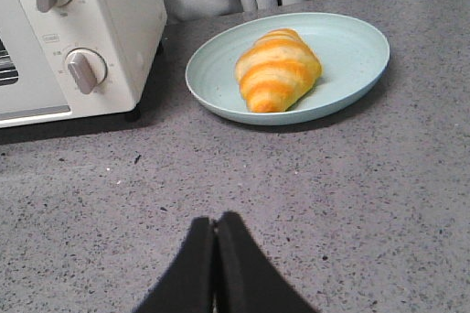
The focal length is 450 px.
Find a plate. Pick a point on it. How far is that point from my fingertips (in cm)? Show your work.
Where the fingertips would meet: pixel (220, 248), depth ≈ 11.7 cm
Plate: pixel (351, 48), depth ≈ 46.6 cm
Ahead = object depth - fingertip depth = 46.6 - 11.7 = 34.9 cm
Right of the fingertips ≈ 13.8 cm
Down from the fingertips ≈ -11.3 cm
Distance = √(ahead² + right² + down²) = √(34.9² + 13.8² + (-11.3)²) = 39.2 cm
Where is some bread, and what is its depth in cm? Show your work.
Pixel: (278, 70)
Edge pixels: (243, 98), (306, 45)
Size in pixels = √((306 - 243)² + (98 - 45)²) = 82 px
Actual size ≈ 8.0 cm
Distance from the camera = focal length × actual size / size in pixels = 450 × 8.0 / 82 = 43.9 cm
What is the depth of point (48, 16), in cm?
37.0
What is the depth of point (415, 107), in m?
0.38
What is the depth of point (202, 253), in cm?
9.1
